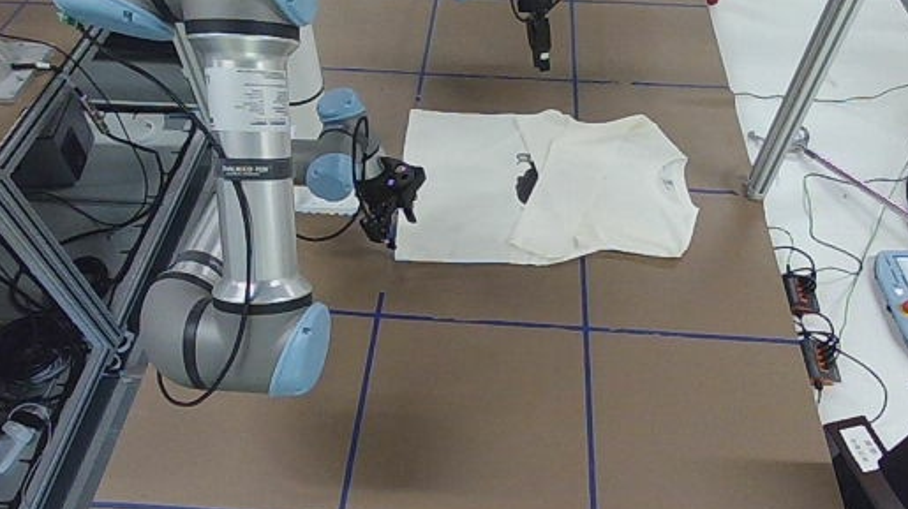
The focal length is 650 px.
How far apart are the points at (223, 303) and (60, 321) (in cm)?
163.1
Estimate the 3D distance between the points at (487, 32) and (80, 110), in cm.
117.5
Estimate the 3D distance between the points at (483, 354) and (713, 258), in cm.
53.7
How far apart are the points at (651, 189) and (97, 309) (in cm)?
167.4
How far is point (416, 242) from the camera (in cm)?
135.9
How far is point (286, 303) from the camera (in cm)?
74.4
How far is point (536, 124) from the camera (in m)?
1.575
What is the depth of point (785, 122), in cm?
127.7
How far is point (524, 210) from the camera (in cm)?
140.3
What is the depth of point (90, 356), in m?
2.039
